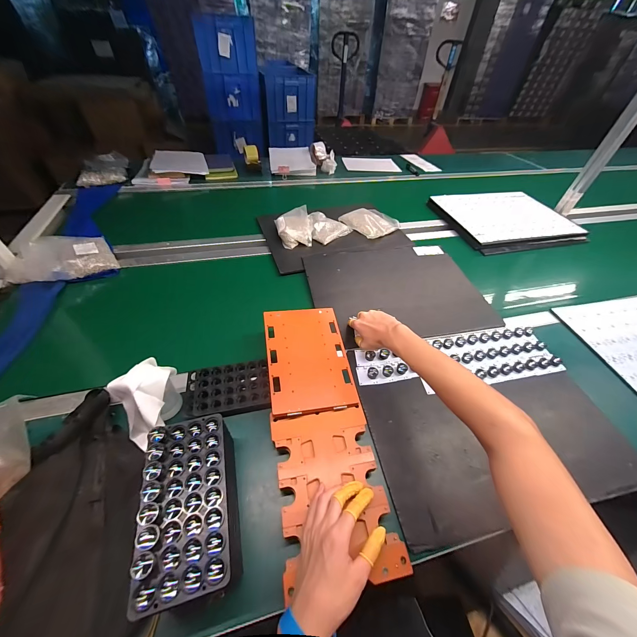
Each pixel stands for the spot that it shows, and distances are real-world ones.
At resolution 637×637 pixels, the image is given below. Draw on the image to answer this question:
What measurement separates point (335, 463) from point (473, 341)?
44.0 cm

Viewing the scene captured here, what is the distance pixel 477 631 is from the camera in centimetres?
70.3

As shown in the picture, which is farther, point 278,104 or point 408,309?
point 278,104

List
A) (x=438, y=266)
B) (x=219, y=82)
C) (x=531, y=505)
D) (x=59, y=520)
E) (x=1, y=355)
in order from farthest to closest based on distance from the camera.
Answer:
(x=219, y=82) > (x=438, y=266) > (x=1, y=355) > (x=59, y=520) > (x=531, y=505)

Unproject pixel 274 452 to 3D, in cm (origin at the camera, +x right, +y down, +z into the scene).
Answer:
(-7.8, 23.5, 47.7)

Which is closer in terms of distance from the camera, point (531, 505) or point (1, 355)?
point (531, 505)

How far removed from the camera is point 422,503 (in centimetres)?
44.1

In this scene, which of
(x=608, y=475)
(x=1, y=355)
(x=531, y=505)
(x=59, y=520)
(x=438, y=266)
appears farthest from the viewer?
(x=438, y=266)

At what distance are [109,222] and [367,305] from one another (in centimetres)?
104.9

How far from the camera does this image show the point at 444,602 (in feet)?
2.26

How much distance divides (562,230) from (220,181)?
1376 millimetres

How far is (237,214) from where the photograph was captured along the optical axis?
4.221ft

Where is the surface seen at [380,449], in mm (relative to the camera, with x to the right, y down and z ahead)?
(113, 238, 493)

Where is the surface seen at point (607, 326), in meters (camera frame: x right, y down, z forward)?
(0.765, 0.022, 0.718)

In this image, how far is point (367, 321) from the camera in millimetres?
571

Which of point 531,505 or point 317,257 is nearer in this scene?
point 531,505

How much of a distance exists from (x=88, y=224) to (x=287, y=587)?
3.873 ft

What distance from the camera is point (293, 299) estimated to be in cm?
80.7

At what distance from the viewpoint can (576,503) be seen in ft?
0.86

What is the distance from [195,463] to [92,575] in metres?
0.19

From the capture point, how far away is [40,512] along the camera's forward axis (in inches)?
14.86

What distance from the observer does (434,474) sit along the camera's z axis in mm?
471

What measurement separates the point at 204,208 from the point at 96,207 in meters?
0.39
